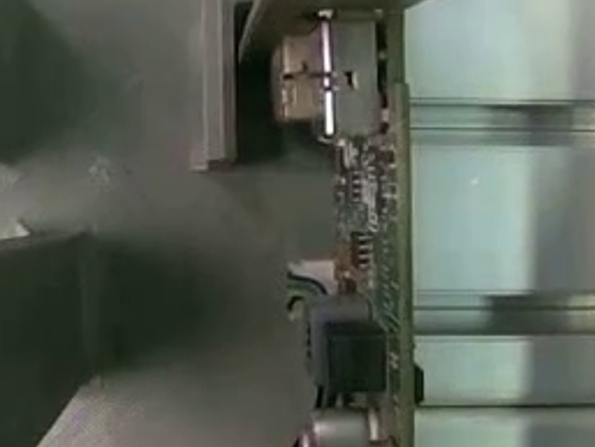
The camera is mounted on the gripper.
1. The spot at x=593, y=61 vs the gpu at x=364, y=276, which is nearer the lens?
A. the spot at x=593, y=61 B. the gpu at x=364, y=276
B.
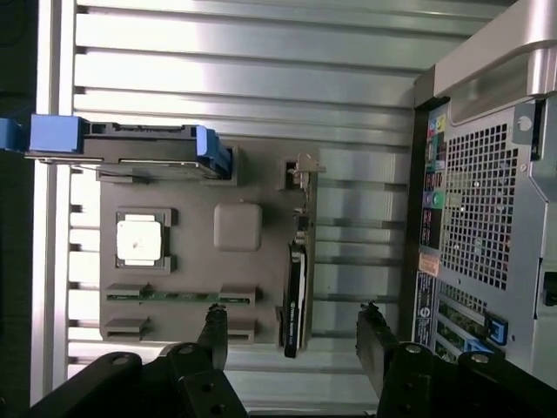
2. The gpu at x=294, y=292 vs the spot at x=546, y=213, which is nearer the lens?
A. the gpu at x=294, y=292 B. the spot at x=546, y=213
B.
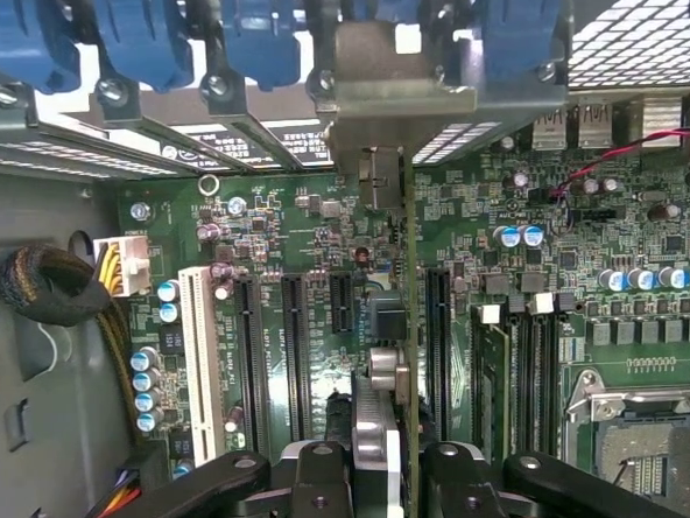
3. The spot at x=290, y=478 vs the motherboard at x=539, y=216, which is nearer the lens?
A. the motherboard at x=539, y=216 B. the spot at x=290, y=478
B.
